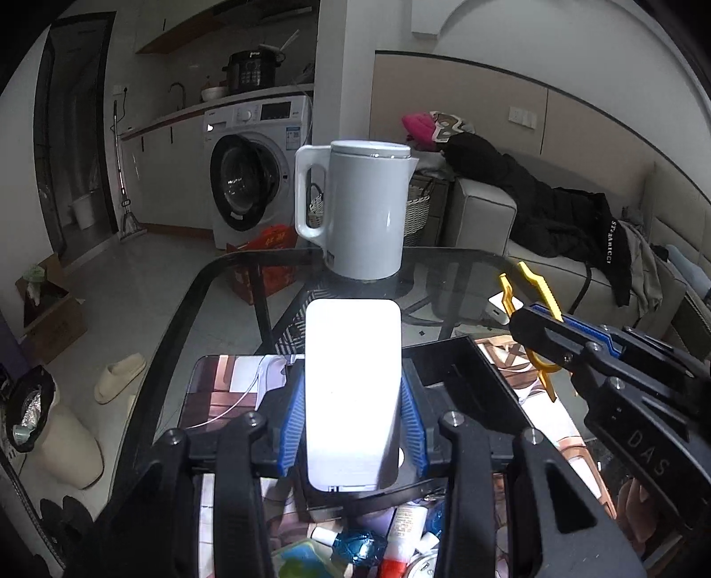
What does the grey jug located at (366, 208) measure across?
~189 millimeters
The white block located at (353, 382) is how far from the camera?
~96 millimeters
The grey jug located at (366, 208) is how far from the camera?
~408 millimeters
